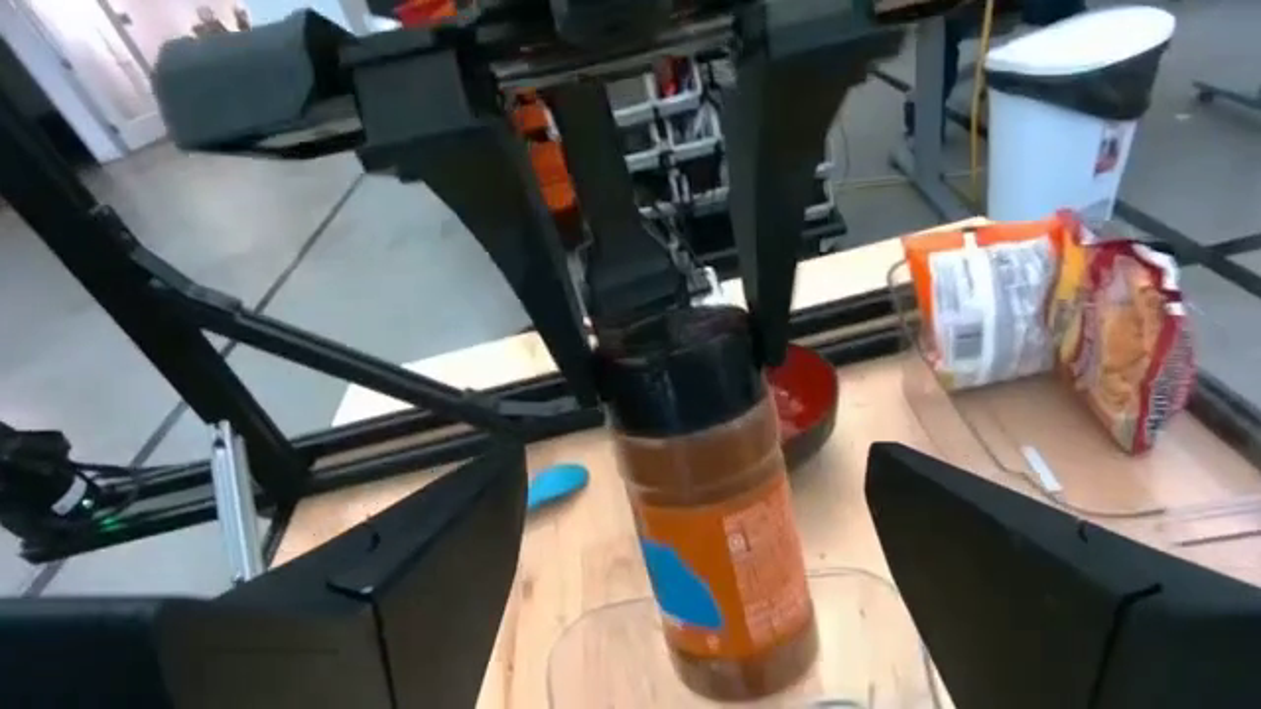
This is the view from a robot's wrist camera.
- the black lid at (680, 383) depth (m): 0.146
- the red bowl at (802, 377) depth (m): 0.482
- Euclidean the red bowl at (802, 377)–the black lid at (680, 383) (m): 0.356
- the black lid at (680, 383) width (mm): 37
